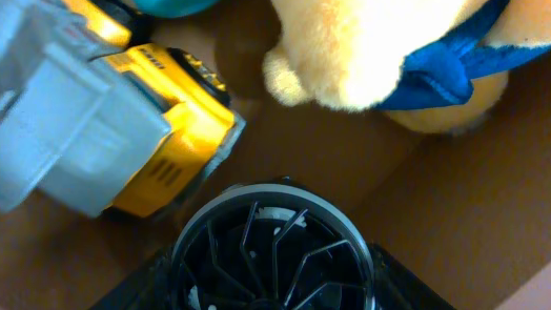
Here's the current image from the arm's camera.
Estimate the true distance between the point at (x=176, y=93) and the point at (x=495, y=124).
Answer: About 117 mm.
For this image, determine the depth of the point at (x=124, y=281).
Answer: About 71 mm.
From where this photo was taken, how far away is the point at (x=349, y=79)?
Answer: About 70 mm.
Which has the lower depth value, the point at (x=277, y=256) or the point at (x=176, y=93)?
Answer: The point at (x=277, y=256).
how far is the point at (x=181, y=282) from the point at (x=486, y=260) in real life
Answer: About 80 mm.
